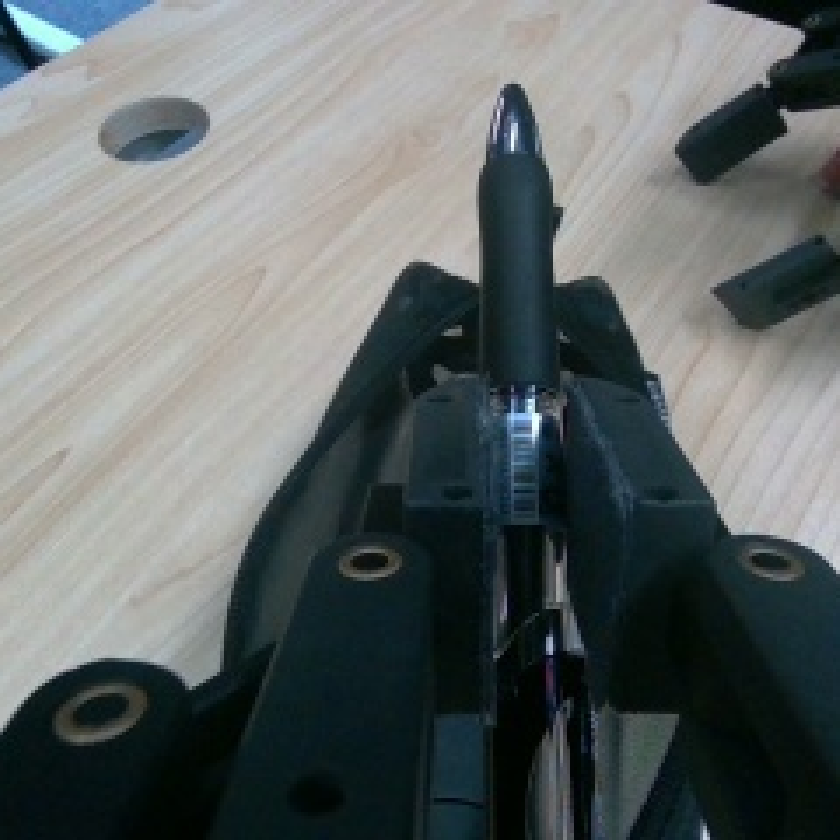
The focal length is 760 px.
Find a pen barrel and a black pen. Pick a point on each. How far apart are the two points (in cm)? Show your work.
Pen barrel: pixel (519, 460), depth ≈ 10.1 cm
Black pen: pixel (516, 246), depth ≈ 11.8 cm
Gap in the image plane ≈ 3.2 cm
Depth gap = 11.8 − 10.1 = 1.7 cm
Straight-line distance = √(gap in the image plane² + depth gap²) = √(3.2² + 1.7²) = 3.6 cm
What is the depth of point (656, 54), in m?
0.38
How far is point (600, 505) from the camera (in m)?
0.08
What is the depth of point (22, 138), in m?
0.34
